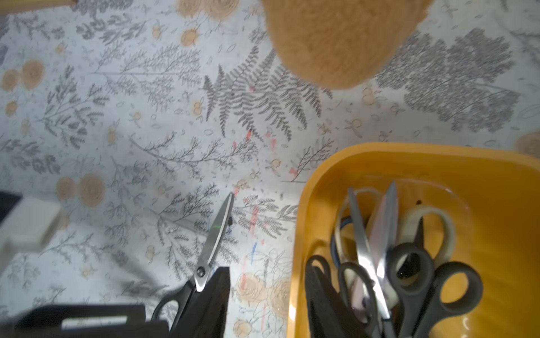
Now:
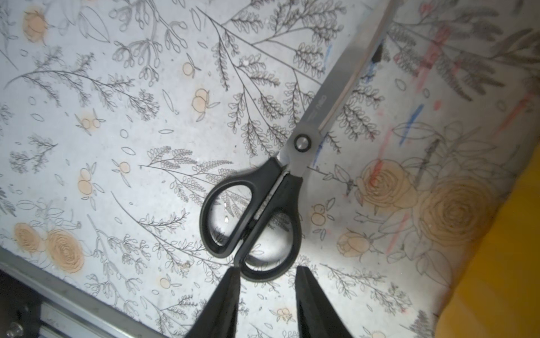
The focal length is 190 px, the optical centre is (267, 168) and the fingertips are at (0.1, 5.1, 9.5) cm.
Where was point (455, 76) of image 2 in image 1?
[266, 227]
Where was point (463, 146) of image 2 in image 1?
[280, 260]
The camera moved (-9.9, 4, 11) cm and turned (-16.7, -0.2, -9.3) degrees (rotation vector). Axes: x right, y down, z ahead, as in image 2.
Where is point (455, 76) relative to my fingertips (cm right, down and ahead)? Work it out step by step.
In image 1: (266, 227)
Lens distortion: small
Without the rotation = (266, 227) rotated by (16.7, 0.2, 9.3) degrees = (262, 169)
Parallax in x = 262 - 455 = -193 px
Pixels from centre = 262 - 267 = -5 px
Depth = (focal length * move right - pixels from centre * move ahead) / parallax = (190 * (-9.9) - (-5) * 11) / (-193) = (-1881 - (-55)) / (-193) = -1826 / (-193) = 9.5 cm
Right of the camera: about 9.5 cm
Down from the camera: about -4.3 cm
From the fingertips = (right, down, depth) - fingertips = (9.5, -4.3, 9.5) - (0.1, 5.1, 9.5) = (9.4, -9.4, 0.0) cm
Between the fingers? no
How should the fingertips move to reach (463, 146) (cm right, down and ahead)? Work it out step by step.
In image 1: (280, 260)
Lens distortion: small
Without the rotation = (280, 260) rotated by (16.7, 0.2, 9.3) degrees = (270, 200)
Parallax in x = 270 - 463 = -193 px
Pixels from centre = 270 - 267 = 3 px
Depth = (focal length * move right - pixels from centre * move ahead) / parallax = (190 * (-9.9) - 3 * 11) / (-193) = (-1881 - 33) / (-193) = -1914 / (-193) = 9.9 cm
Right of the camera = (x - centre x) * depth / focal length = (463 - 267) * 9.9 / 190 = 10.2 cm
Down from the camera = (y - centre y) * depth / focal length = (146 - 168) * 9.9 / 190 = -1.1 cm
From the fingertips = (right, down, depth) - fingertips = (10.2, -1.1, 9.9) - (0.1, 5.1, 9.5) = (10.1, -6.2, 0.4) cm
Between the fingers? no
